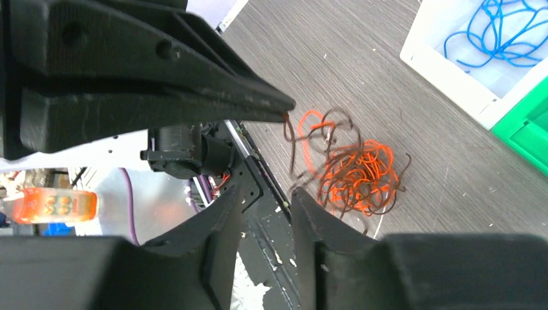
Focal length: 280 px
For this image, determine the depth of point (x=529, y=30). Use centimeters.
The depth is 26.8 centimetres.
Range to point (x=200, y=237)? Use centimeters.
Somewhere near 7.9 centimetres.
Of point (x=461, y=143) and point (x=172, y=172), is the latter farther from the camera? Reply YES or NO.
YES
Of point (x=313, y=245) and point (x=421, y=152), which has the smaller depth?
Point (x=313, y=245).
Camera distance of point (x=168, y=227)? Use centimeters.
Point (x=168, y=227) sits about 54.0 centimetres away.
